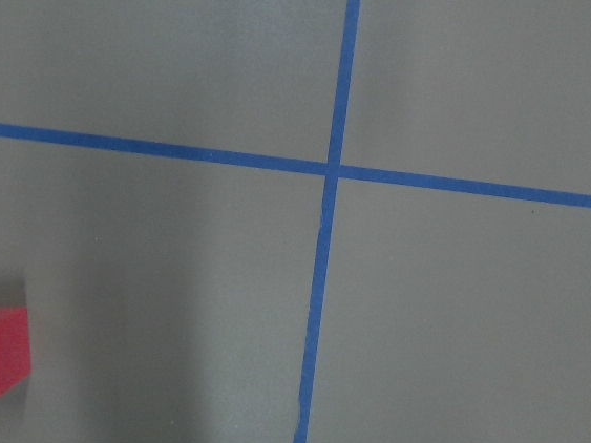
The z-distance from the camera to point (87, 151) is 36.0 cm.
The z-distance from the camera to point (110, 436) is 37.0 cm.
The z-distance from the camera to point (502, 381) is 39.5 cm.
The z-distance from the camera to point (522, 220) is 39.0 cm.
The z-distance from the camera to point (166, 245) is 36.8 cm.
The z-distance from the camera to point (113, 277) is 36.5 cm.
